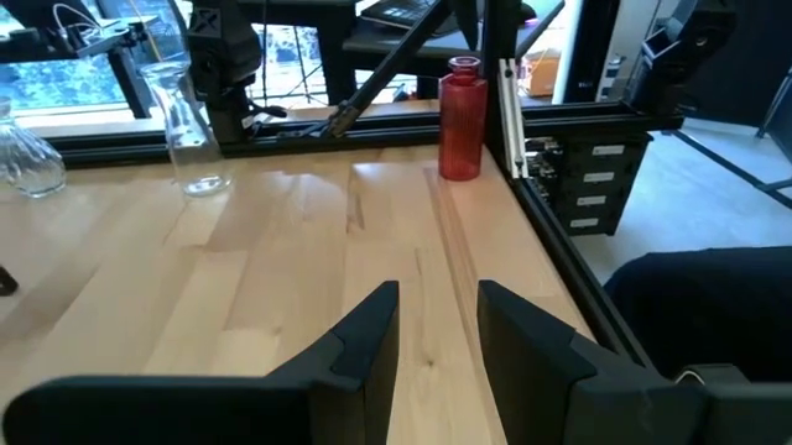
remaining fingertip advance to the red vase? 363 millimetres
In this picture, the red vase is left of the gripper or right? right
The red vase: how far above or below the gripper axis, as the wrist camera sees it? up 50 millimetres
